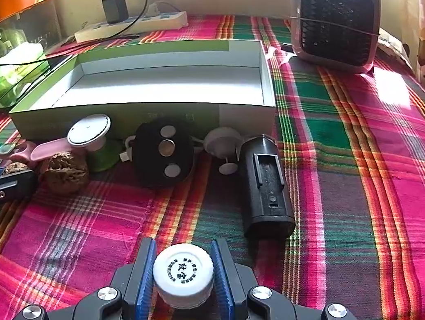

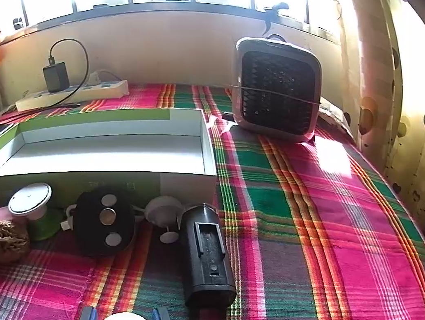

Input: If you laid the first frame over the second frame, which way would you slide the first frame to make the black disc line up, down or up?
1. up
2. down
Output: 2
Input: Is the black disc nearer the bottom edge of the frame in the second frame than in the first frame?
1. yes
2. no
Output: 1
